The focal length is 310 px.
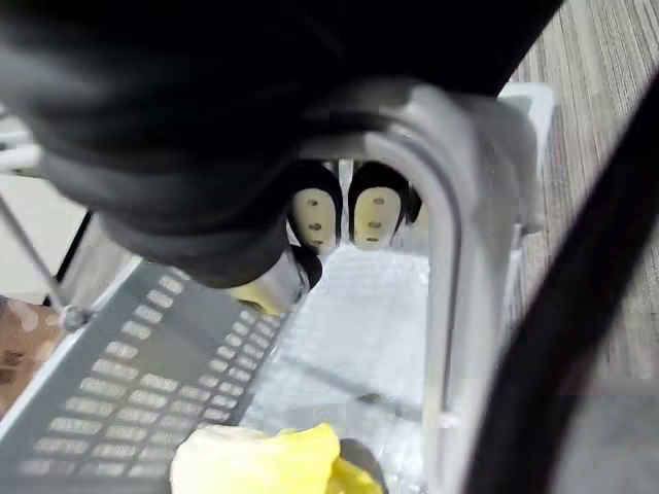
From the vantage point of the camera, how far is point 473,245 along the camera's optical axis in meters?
0.068

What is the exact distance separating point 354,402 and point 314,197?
0.271m

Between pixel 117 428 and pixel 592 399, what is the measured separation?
0.361m

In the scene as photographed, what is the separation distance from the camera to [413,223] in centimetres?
9.9

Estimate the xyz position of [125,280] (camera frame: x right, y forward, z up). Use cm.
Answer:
(-14.2, 22.5, -1.6)

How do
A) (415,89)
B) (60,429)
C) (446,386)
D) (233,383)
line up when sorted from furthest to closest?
(233,383)
(60,429)
(446,386)
(415,89)

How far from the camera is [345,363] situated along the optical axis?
32.4cm

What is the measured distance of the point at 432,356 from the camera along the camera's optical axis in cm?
8.8

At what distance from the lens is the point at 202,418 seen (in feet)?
0.960

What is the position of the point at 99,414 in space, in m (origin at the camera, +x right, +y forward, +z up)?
(-0.160, 0.222, -0.112)

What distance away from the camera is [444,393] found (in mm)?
94

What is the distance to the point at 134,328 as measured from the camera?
233 mm

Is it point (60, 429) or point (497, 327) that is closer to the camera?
point (497, 327)

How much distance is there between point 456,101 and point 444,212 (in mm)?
22

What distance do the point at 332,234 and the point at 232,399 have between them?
0.928ft

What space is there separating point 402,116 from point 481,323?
0.174ft

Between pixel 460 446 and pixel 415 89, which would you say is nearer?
pixel 415 89

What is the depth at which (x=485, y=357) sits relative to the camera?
0.083 meters

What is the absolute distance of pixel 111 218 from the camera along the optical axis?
0.063 meters

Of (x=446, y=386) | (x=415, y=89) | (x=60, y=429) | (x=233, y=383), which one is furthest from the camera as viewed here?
(x=233, y=383)

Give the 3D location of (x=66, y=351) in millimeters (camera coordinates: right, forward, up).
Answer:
(-166, 202, -61)

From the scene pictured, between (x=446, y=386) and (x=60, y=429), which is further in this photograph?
(x=60, y=429)

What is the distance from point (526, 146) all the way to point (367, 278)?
0.955ft
